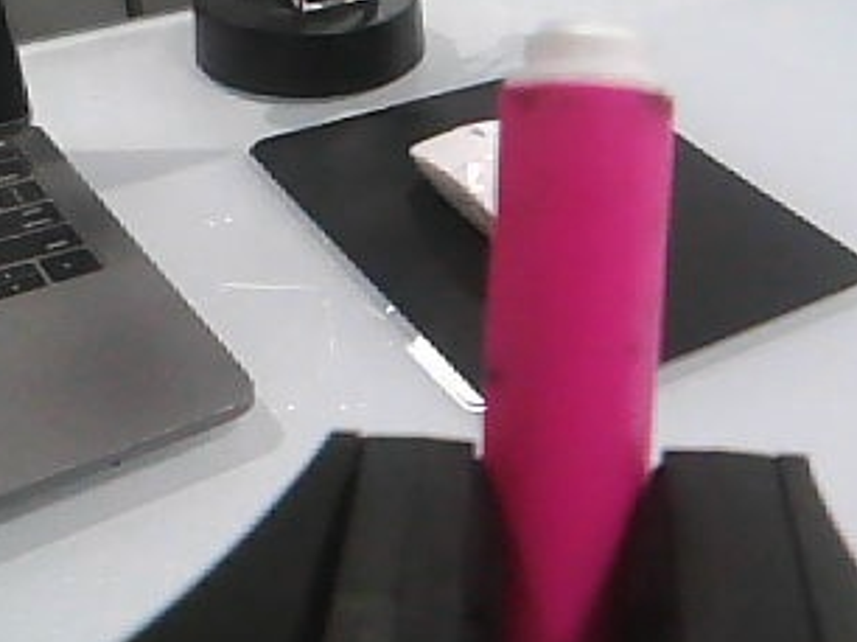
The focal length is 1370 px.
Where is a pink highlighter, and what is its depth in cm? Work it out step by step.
Location: (578, 276)
Opposite edges: (495, 495), (635, 503)
Size in pixels = √((635 − 495)² + (503 − 495)²) = 140 px
Physical size ≈ 1.1 cm
Distance = focal length × physical size ÷ size in pixels = 1370 × 1.1 ÷ 140 = 10.8 cm
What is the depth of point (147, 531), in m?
0.383
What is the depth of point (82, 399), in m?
0.414
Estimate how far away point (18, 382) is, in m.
0.419
